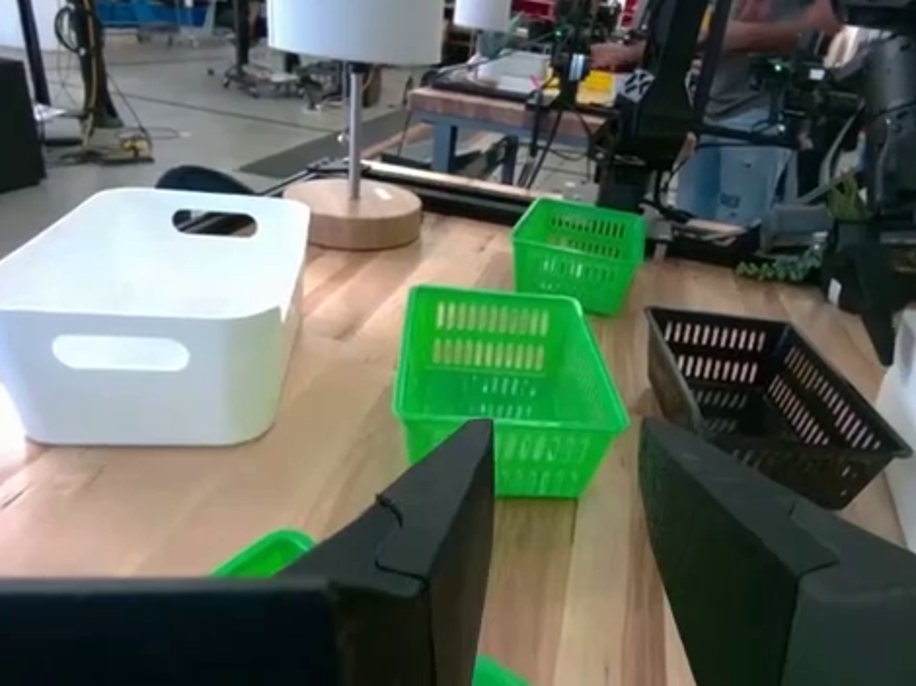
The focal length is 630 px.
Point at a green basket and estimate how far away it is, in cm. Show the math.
Position in the image: (572, 266)
Edges: (513, 243), (637, 268)
Apparent size = sqrt((637 - 513)**2 + (268 - 243)**2) = 126 px
Physical size ~ 10.8 cm
Distance from the camera = focal length * physical size / apparent size = 630 * 10.8 / 126 = 54.0 cm
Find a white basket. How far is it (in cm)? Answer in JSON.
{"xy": [137, 318], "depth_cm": 29.1}
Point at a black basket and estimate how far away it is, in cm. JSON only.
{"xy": [749, 386], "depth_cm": 46.6}
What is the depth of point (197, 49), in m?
5.233
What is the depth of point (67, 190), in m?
3.148
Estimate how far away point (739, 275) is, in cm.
71.3
